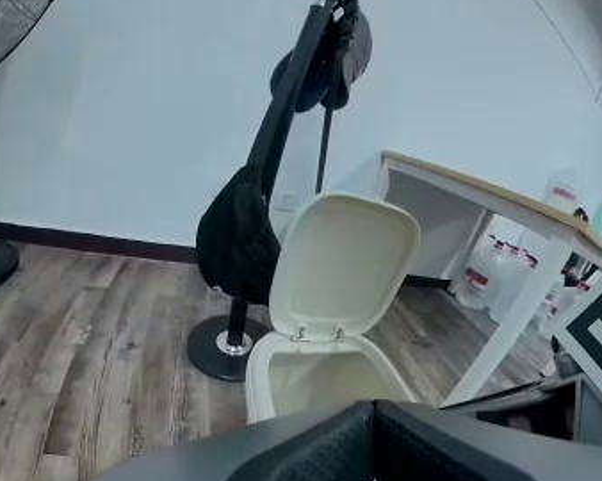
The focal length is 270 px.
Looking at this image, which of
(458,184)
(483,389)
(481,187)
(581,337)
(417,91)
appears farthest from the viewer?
(417,91)

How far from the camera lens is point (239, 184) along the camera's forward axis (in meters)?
0.570

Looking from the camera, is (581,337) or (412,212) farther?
(412,212)

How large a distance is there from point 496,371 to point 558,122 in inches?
81.24

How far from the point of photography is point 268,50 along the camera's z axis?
1067 mm

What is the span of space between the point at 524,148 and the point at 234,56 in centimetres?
196.2

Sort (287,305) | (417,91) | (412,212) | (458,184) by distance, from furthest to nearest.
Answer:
(412,212), (417,91), (458,184), (287,305)

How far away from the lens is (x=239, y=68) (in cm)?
107.5

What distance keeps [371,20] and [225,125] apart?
0.820 meters

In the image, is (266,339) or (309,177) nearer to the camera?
(266,339)

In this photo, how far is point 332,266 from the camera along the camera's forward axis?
0.370 m

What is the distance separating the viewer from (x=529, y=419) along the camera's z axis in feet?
0.337

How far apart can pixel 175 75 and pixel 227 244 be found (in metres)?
0.878

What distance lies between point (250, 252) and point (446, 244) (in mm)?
1601

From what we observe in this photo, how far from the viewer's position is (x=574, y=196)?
153.1 cm

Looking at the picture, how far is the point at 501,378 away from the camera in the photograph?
1005 mm

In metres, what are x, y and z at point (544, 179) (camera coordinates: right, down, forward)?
(2.008, -0.592, 1.701)

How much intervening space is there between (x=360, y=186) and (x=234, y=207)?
38.37 inches

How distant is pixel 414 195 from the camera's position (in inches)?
58.95

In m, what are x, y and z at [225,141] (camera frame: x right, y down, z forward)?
(-0.335, -0.424, 1.182)

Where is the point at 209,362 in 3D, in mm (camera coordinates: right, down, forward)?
(-298, 369, 809)

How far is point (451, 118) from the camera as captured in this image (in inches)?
52.96

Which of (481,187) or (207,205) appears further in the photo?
(207,205)
